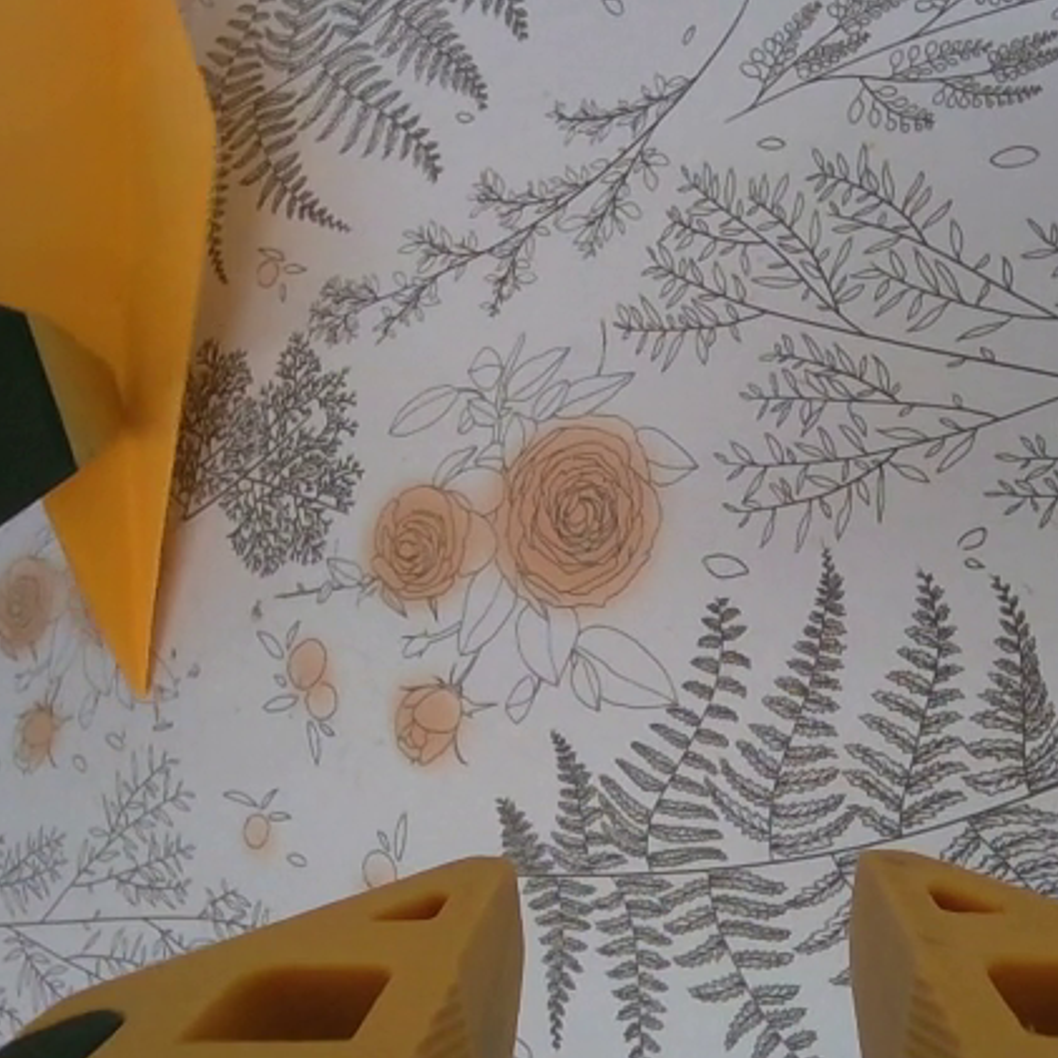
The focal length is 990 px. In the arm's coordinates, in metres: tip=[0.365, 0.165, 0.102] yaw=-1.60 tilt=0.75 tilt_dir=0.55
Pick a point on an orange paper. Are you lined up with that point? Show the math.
Orange paper: at (38, 89)
Spot straight below the gripper: (917, 809)
Gap right in the image ~ -0.195 m
Gap up in the image ~ 0.166 m
Image right, in the arm's axes = (cos(yaw), sin(yaw)) = (cos(-1.60), sin(-1.60)) = (-0.029, -1.000)
Image up, in the arm's axes = (-sin(yaw), cos(yaw)) = (1.000, -0.029)
Move = gap right * image right + gap up * image up = -0.195 * (-0.029, -1.000) + 0.166 * (1.000, -0.029) = (0.172, 0.190) m
New position = tip + move = (0.365, 0.165) + (0.172, 0.190) = (0.537, 0.355) m
Distance to move = sqrt(0.172**2 + 0.190**2) = 0.256 m
Lined up (within 0.02 m)? 0.256 >= 0.02, so no
